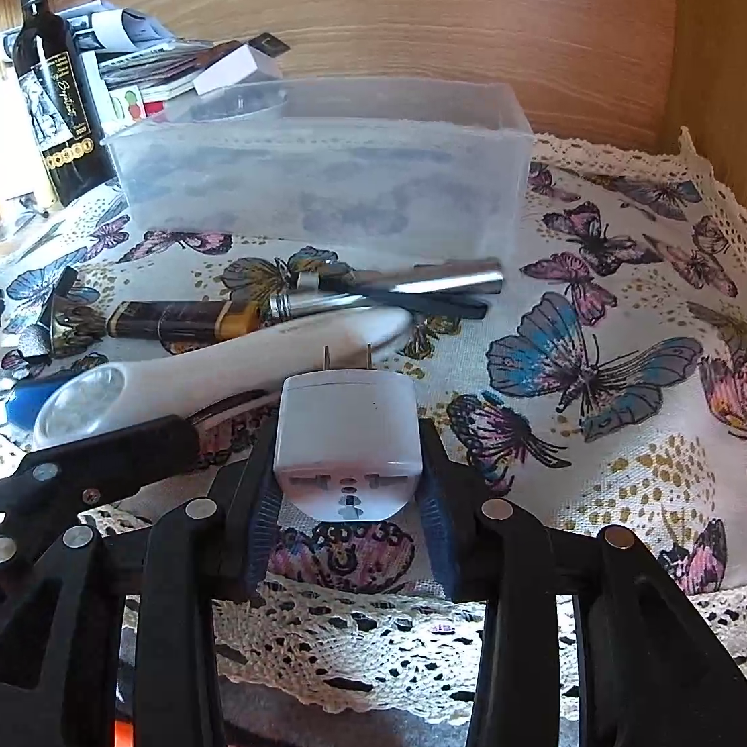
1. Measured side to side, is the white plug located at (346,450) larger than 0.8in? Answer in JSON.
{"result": true}
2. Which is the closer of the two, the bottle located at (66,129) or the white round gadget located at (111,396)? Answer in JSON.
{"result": "white round gadget"}
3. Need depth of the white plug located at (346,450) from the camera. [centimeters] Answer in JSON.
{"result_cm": 9.3}
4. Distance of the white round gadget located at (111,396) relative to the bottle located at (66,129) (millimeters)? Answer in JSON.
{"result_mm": 349}
